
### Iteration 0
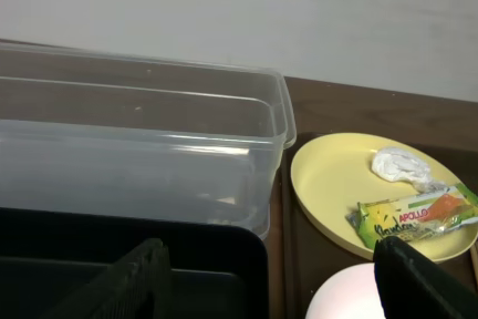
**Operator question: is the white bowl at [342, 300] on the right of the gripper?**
Yes


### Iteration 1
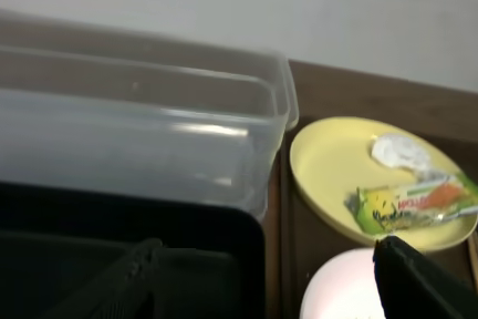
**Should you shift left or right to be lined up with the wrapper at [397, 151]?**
right

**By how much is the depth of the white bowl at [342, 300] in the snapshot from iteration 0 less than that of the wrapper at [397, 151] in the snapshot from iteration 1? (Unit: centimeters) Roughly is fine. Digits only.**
16

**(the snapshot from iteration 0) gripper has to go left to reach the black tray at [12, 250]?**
Yes

